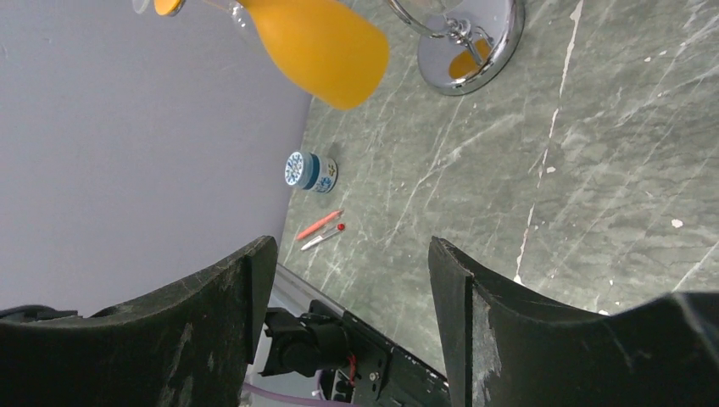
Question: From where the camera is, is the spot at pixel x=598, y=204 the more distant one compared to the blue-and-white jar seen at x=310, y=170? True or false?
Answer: False.

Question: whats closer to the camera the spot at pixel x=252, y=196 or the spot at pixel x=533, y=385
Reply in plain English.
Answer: The spot at pixel x=533, y=385 is the nearer one.

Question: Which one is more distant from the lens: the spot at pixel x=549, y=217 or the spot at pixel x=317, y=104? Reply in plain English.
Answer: The spot at pixel x=317, y=104 sits farther back.

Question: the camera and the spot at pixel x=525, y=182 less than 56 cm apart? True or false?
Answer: True.

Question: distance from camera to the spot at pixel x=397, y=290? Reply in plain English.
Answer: 50.6 cm or so.

